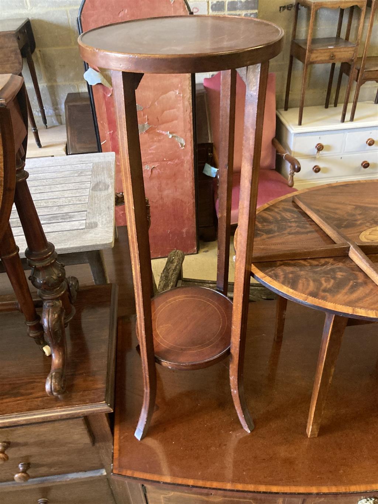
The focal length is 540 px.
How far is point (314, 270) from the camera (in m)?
1.283
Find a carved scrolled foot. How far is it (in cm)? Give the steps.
Pixel: (56, 345)
Endpoints: (54, 299), (58, 395)
Apparent size = sqrt((58 - 54)^2 + (395 - 299)^2) = 96 px
Actual size: about 23.4 cm
Depth = focal length * actual size / apparent size = 540 * 23.4 / 96 = 131.6 cm
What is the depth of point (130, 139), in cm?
108.7
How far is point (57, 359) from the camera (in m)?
1.328
